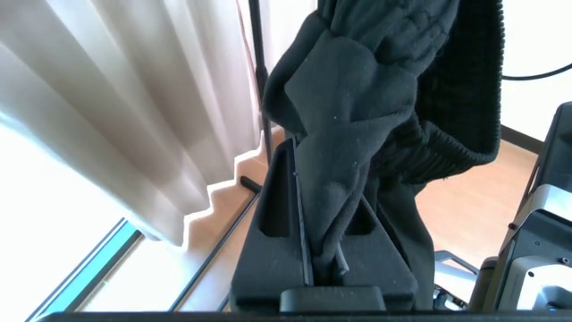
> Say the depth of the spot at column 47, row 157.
62.1 centimetres
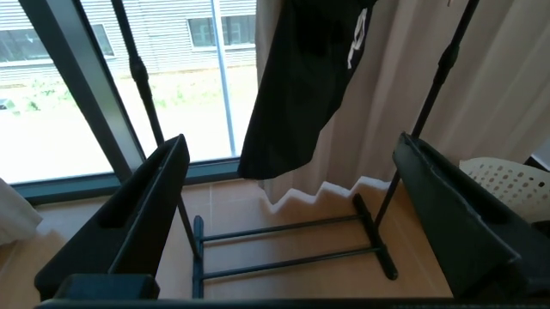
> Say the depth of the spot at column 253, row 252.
120.5 centimetres
